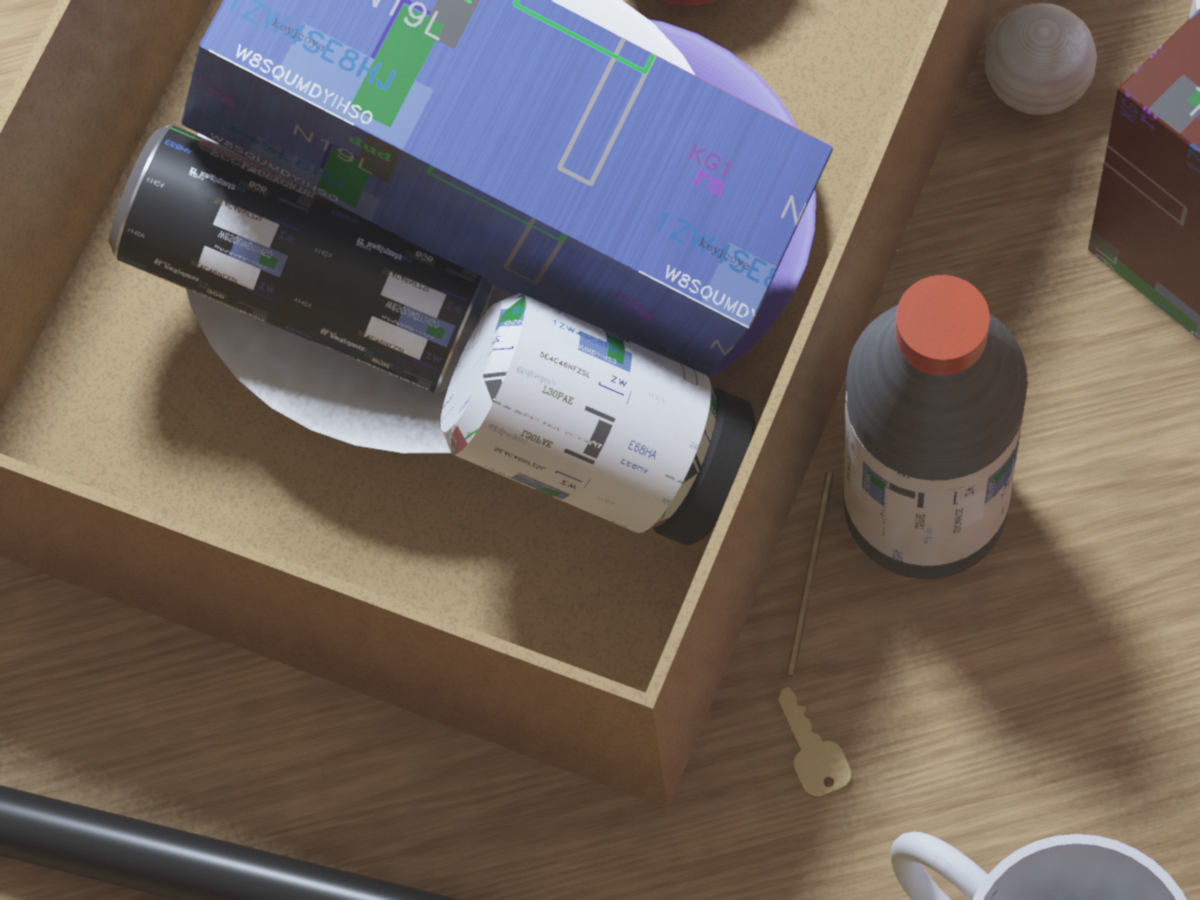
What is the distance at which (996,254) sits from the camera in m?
1.212

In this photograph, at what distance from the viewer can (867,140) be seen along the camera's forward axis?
1230 millimetres

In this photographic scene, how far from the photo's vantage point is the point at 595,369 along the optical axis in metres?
1.081

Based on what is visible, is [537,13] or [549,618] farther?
[549,618]

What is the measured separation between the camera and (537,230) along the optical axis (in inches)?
42.21

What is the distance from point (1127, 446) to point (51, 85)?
1.374 ft

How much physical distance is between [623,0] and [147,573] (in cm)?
31.2

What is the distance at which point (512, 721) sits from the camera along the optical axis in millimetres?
1111

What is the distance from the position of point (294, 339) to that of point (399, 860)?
7.79 inches

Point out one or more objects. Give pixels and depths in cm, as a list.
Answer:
- key (814, 752): 113.8 cm
- can (294, 259): 112.1 cm

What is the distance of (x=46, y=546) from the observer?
1148 millimetres

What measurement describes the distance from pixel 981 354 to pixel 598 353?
0.134m

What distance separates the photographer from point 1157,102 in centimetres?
108.7

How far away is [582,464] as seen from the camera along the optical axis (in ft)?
3.552

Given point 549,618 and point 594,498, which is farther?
point 549,618

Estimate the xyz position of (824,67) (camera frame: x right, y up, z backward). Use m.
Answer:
(0.088, 0.151, -1.244)

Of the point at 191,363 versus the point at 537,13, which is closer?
the point at 537,13

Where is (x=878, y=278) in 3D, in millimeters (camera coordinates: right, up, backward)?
(105, 65, -1191)
